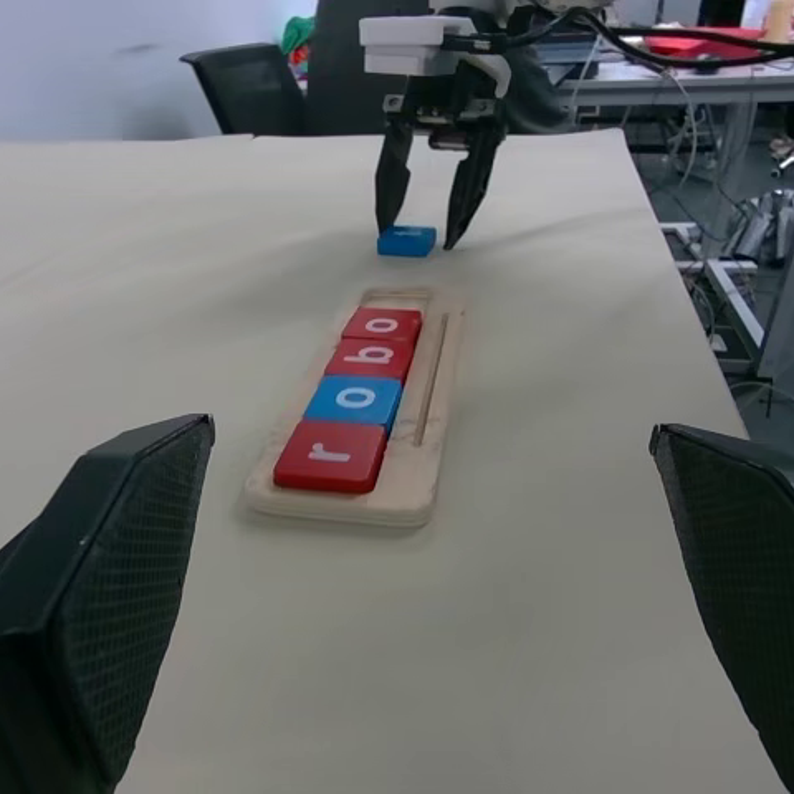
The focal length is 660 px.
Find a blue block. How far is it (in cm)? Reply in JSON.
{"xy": [363, 401], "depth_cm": 25.9}
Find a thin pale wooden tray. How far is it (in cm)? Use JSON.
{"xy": [399, 503], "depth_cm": 21.6}
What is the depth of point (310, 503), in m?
0.222
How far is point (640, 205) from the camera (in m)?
0.492
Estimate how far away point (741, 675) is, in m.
0.076
